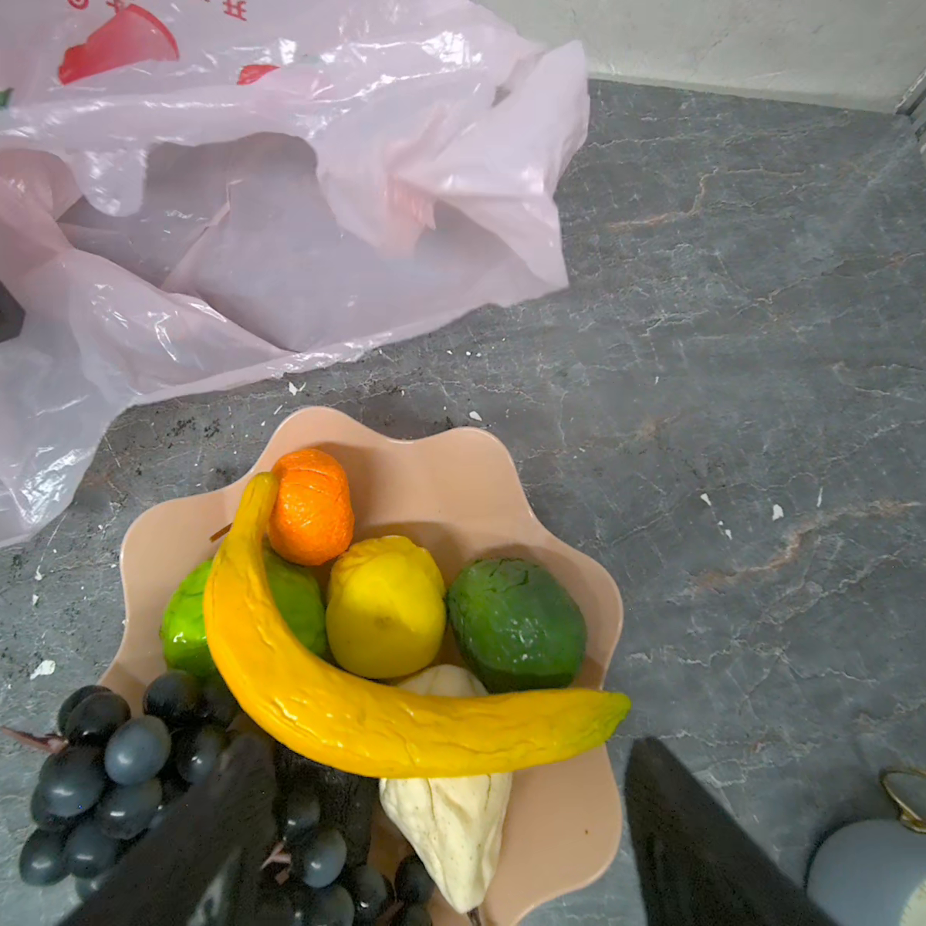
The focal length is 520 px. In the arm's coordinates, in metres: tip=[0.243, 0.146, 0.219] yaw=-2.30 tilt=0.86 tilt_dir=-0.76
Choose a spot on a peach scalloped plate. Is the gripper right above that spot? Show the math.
Peach scalloped plate: pixel (435, 490)
Going straight down, the gripper lands at: (436, 728)
Offset right in the picture ≈ 0.000 m
Offset up in the picture ≈ 0.113 m
Picture right, in the arm's axes = (cos(yaw), sin(yaw)) = (cos(-2.30), sin(-2.30)) = (-0.666, -0.746)
Picture up, in the arm's axes = (-sin(yaw), cos(yaw)) = (0.746, -0.666)
Move = offset right × picture right + offset up × picture up = 0.000 × (-0.666, -0.746) + 0.113 × (0.746, -0.666) = (0.084, -0.075) m
Target = tip + move = (0.243, 0.146) + (0.084, -0.075) = (0.327, 0.071) m
Distance to move = √(0.084² + (-0.075)²) = 0.113 m
Lined up (within 0.02 m)? 0.113 ≥ 0.02, so no
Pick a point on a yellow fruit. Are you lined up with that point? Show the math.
Yellow fruit: pixel (384, 612)
Going straight down, the gripper lands at: (436, 728)
Offset right in the picture ≈ -0.024 m
Offset up in the picture ≈ 0.045 m
Picture right, in the arm's axes = (cos(yaw), sin(yaw)) = (cos(-2.30), sin(-2.30)) = (-0.666, -0.746)
Picture up, in the arm's axes = (-sin(yaw), cos(yaw)) = (0.746, -0.666)
Move = offset right × picture right + offset up × picture up = -0.024 × (-0.666, -0.746) + 0.045 × (0.746, -0.666) = (0.050, -0.012) m
Target = tip + move = (0.243, 0.146) + (0.050, -0.012) = (0.293, 0.134) m
Distance to move = √(0.050² + (-0.012)²) = 0.051 m
Lined up (within 0.02 m)? 0.051 ≥ 0.02, so no
